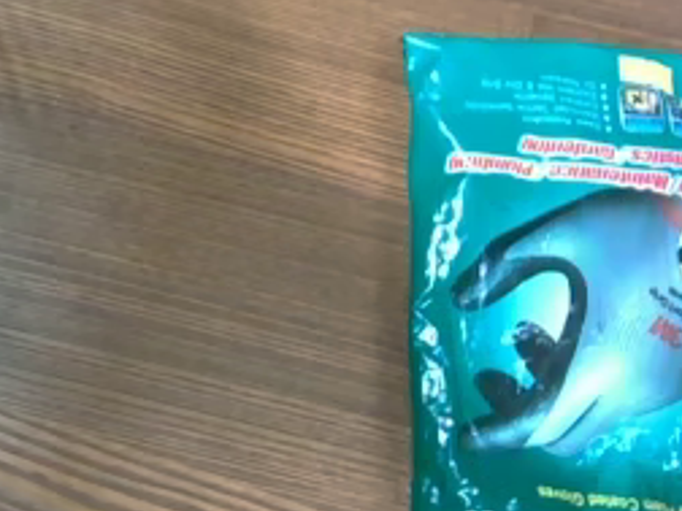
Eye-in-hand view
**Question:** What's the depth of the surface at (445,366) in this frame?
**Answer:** 0.314 meters.

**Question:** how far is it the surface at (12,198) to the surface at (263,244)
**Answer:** 0.096 meters.

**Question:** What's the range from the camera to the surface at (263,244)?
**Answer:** 0.329 meters.

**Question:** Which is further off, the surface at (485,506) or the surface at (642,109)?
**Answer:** The surface at (642,109).

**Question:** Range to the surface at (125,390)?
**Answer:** 0.299 meters.

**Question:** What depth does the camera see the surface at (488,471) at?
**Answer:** 0.303 meters.

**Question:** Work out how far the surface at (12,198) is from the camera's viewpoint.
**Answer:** 0.313 meters.

